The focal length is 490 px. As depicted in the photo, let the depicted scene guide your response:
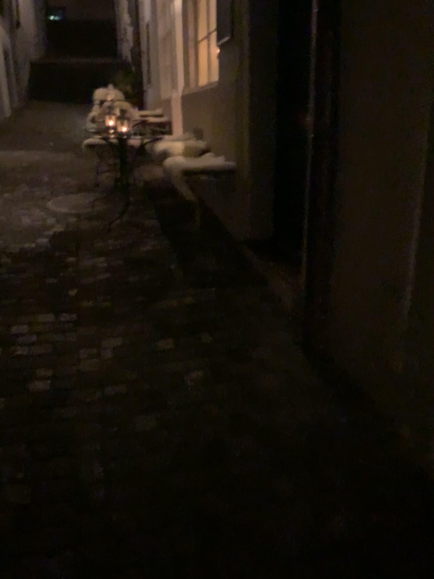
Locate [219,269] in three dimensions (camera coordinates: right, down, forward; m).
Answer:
(0.02, -0.09, 3.21)

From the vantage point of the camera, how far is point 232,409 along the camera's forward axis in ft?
6.44

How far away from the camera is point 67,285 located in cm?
309

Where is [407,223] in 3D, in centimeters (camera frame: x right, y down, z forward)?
(61, -19, 156)

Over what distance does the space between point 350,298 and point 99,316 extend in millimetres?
1399

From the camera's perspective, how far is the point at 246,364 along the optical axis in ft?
7.34

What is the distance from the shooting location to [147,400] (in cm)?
203

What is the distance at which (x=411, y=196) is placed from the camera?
152 cm

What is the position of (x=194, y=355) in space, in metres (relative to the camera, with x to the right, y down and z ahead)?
(-0.10, 0.34, 2.32)

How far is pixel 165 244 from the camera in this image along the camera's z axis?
146 inches

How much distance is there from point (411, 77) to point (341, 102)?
450 mm

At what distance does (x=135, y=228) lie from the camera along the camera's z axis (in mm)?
4102

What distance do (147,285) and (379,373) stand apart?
64.8 inches

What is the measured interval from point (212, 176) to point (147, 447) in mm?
2604

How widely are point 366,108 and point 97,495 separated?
1.61 metres

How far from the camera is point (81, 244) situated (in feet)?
12.5

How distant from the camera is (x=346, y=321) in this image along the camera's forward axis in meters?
2.06
